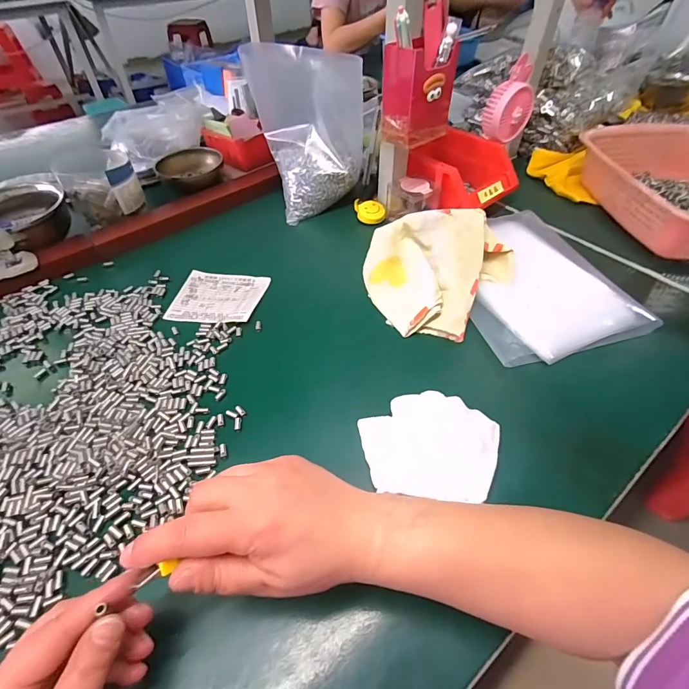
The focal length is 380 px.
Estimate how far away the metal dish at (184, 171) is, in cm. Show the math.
Endpoints: (155, 173), (223, 162)
Physical size: about 11.6 cm
Apparent size = sqrt((223 - 155)^2 + (173 - 162)^2) = 69 px
Depth = focal length * physical size / apparent size = 380 * 11.6 / 69 = 63.9 cm
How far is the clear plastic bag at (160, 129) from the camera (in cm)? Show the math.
Endpoints: (104, 142), (198, 96)
Physical size: about 18.4 cm
Apparent size = sqrt((198 - 104)^2 + (142 - 96)^2) = 105 px
Depth = focal length * physical size / apparent size = 380 * 18.4 / 105 = 66.6 cm
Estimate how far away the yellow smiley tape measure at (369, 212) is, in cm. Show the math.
Endpoints: (354, 210), (385, 210)
Physical size: about 4.8 cm
Apparent size = 385 - 354 = 31 px
Depth = focal length * physical size / apparent size = 380 * 4.8 / 31 = 58.8 cm
